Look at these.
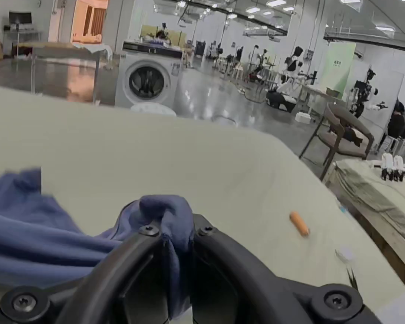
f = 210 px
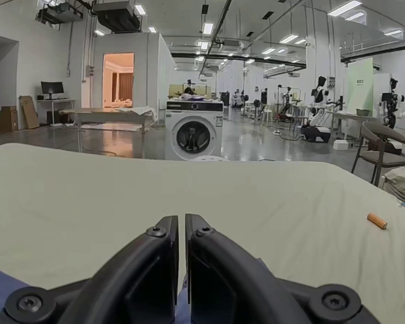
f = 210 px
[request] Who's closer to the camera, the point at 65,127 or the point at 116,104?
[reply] The point at 65,127 is nearer.
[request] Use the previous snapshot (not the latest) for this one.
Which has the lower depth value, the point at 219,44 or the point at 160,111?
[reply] Closer: the point at 160,111
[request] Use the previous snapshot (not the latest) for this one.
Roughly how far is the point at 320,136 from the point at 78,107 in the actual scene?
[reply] About 2150 mm.
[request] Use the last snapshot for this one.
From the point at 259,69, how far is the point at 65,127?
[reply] The distance is about 7338 mm.
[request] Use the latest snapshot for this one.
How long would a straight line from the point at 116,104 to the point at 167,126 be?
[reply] Just about 5752 mm.
